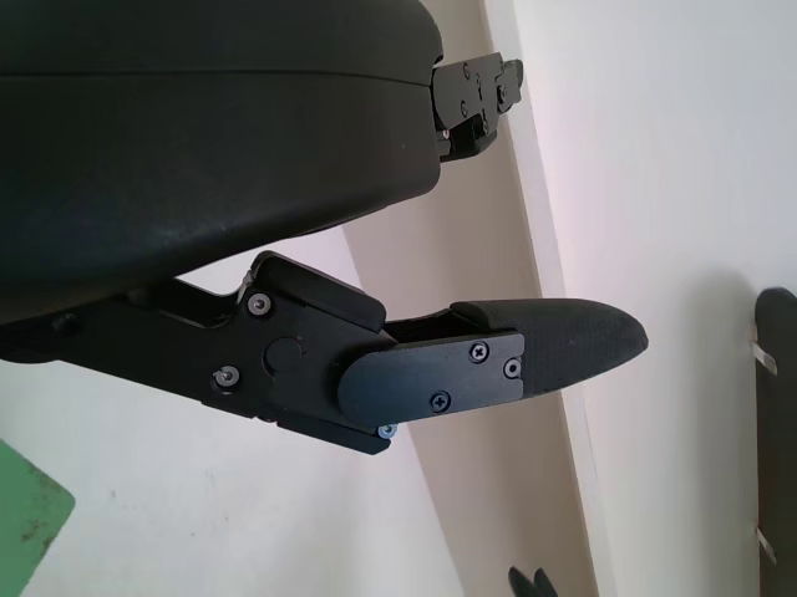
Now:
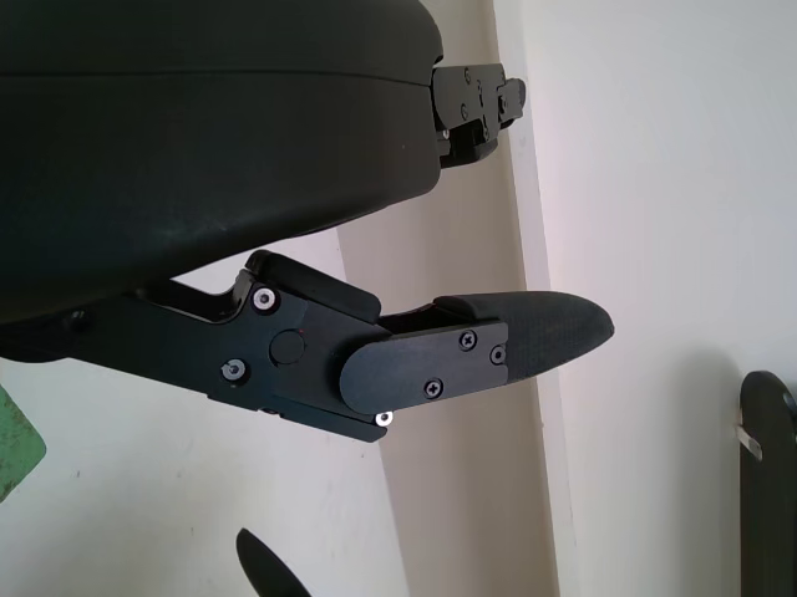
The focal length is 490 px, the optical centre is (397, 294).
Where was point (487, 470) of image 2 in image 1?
[508, 405]
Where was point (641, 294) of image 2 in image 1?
[648, 221]
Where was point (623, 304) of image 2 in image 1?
[629, 233]
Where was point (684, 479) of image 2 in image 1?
[700, 396]
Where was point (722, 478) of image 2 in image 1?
[739, 391]
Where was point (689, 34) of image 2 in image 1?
out of view
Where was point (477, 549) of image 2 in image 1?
[506, 475]
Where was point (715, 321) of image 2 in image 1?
[726, 241]
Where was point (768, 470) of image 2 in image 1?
[782, 384]
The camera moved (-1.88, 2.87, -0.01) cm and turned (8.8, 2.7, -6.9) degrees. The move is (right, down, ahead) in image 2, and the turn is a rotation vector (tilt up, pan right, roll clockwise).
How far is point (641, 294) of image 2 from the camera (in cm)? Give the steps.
Same point in image 1: (648, 221)
Lens distortion: small
Without the rotation = (648, 221) rotated by (-8.8, -2.7, 6.9) degrees = (620, 326)
Parallax in y = 326 − 294 = 32 px
Pixels from centre = 326 − 294 = 32 px
Depth = (focal length × move down − pixels from centre × move ahead) / parallax = (490 × 2.87 − 32 × (-0.01)) / 32 = (1406.3 − (-0.32)) / 32 = 1406.62 / 32 = 44.0 cm
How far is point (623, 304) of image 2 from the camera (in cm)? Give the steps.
Same point in image 1: (629, 233)
Lens distortion: small
Without the rotation = (629, 233) rotated by (-8.8, -2.7, 6.9) degrees = (602, 335)
Parallax in y = 335 − 304 = 31 px
Pixels from centre = 335 − 294 = 41 px
Depth = (focal length × move down − pixels from centre × move ahead) / parallax = (490 × 2.87 − 41 × (-0.01)) / 31 = (1406.3 − (-0.41)) / 31 = 1406.71 / 31 = 45.4 cm
